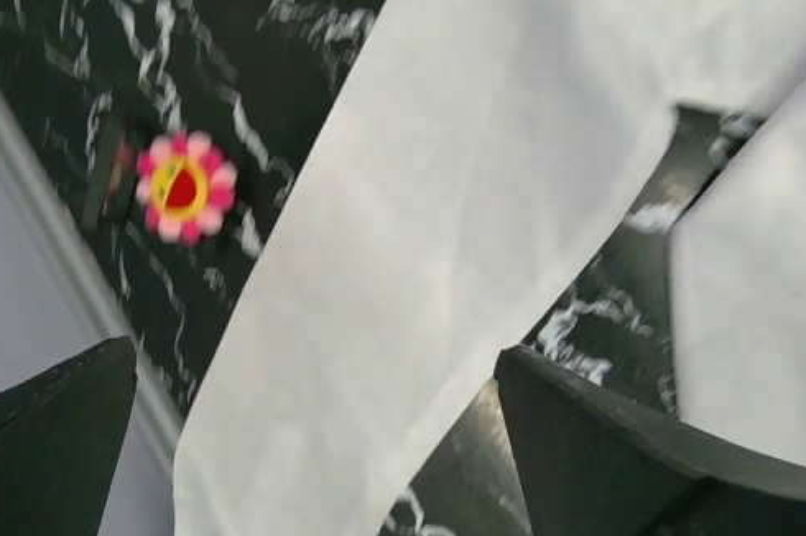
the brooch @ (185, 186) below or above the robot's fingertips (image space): above
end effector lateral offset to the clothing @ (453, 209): right by 0.08 m
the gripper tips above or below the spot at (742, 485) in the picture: above
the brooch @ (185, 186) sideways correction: left by 0.09 m
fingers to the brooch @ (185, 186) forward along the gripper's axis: 0.22 m
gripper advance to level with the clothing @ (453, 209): 0.19 m
